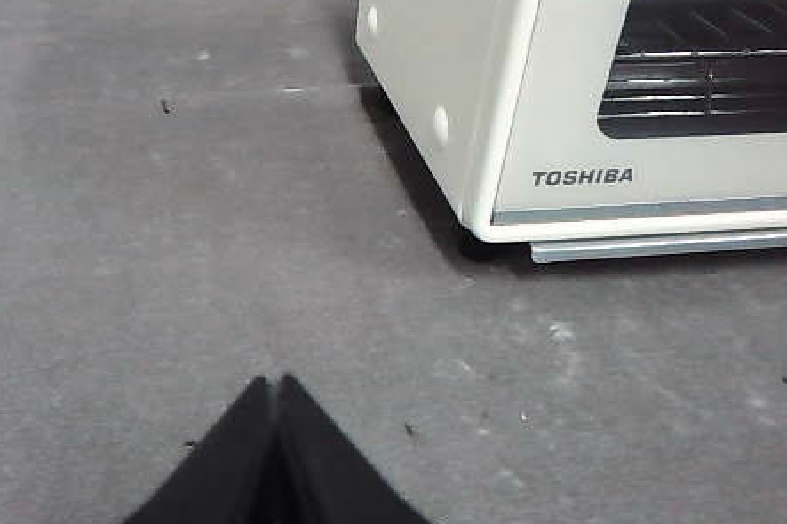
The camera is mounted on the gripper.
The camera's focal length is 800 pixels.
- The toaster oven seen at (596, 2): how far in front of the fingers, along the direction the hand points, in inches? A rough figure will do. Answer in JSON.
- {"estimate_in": 7}
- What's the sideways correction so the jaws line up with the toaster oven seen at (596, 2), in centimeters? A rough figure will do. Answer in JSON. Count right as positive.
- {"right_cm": 11}
